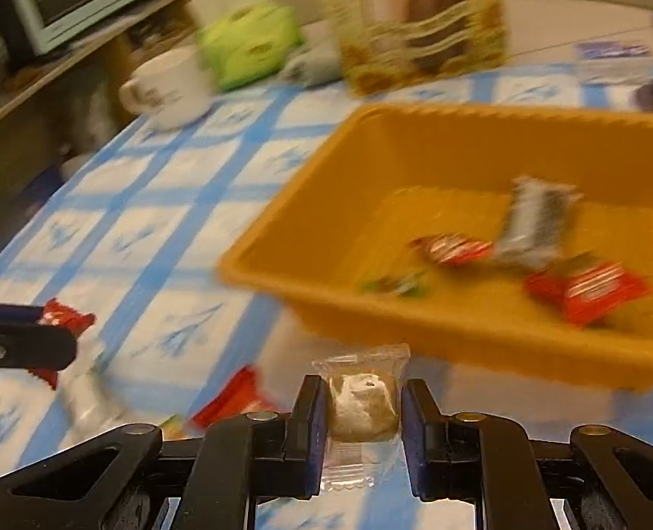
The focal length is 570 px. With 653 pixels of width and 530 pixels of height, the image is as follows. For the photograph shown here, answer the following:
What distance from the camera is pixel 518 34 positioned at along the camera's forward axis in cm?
67.2

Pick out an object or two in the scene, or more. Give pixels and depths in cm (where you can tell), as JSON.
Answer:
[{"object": "orange tray", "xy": [290, 274]}, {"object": "silver bar", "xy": [537, 217], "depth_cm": 35.3}, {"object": "clear-wrapped beige snack", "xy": [362, 403]}]

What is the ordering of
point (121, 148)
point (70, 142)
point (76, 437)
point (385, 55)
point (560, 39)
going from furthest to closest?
point (70, 142), point (121, 148), point (560, 39), point (385, 55), point (76, 437)

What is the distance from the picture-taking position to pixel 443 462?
0.090m

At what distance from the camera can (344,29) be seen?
0.562 metres

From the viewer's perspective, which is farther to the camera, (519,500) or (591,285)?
(591,285)

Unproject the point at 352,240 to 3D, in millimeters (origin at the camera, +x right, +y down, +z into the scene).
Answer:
(19, -18, 415)

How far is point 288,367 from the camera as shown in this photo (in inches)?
13.51

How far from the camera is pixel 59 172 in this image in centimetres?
127.8

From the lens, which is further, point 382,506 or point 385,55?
point 385,55

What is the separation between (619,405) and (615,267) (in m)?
0.077

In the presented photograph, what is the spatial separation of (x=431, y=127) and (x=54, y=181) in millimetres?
1126

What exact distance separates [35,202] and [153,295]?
975 mm

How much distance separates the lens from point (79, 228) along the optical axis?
565 millimetres

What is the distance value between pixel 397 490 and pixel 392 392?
0.148 m

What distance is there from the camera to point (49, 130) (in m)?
1.468

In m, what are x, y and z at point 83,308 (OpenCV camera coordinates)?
(-0.207, 0.037, 0.451)

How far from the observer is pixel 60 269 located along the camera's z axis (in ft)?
1.677
